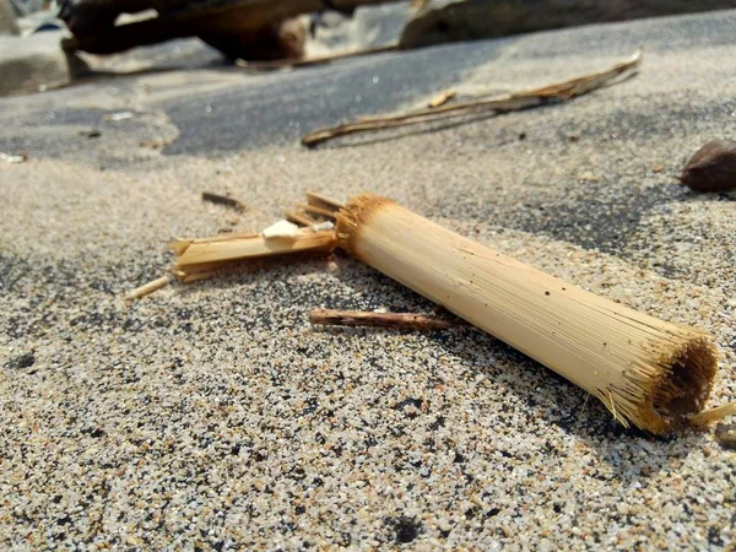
Q: Which one's nearer, the wood debris at 483,106 or the dry straw piece at 540,315?
A: The dry straw piece
Q: Which of pixel 674,428 or pixel 231,266 is the shorter distance from the camera?
A: Pixel 674,428
Q: From this vantage point, how far off is the small bamboo splinter at 379,320?
A: Approximately 21.8 cm
